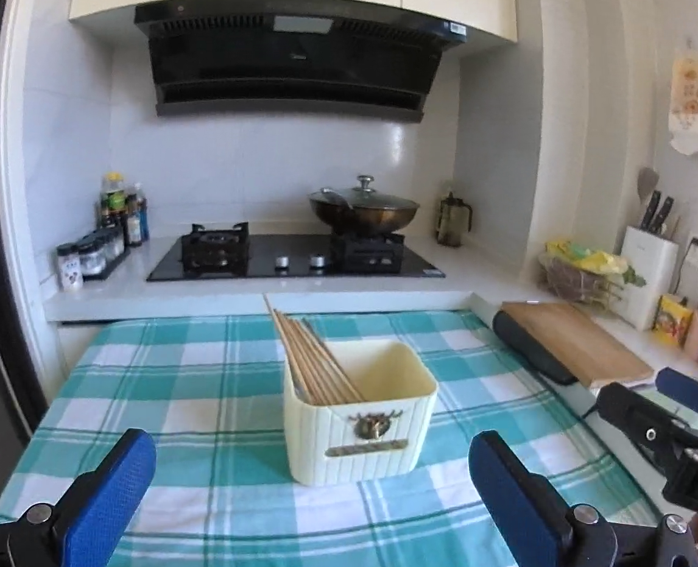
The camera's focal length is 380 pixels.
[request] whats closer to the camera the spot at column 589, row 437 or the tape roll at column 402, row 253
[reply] Not in frame
[request] Is the spot at column 363, row 158 less than 0.56 metres away from where the picture was taken? Write 1 for yes and 0 for no.
[reply] 0
[request] Find a cream ribbed utensil holder. Give the pixel, then the depth in metres.
[reply] column 360, row 416, 0.36 metres
[request] How distant is the spot at column 30, row 336 from the spot at column 115, row 61 in metres? No need to be exact. Leave out the unit.
[reply] 0.96
[request] Where in the image can you see the teal checked cloth?
[reply] column 222, row 556
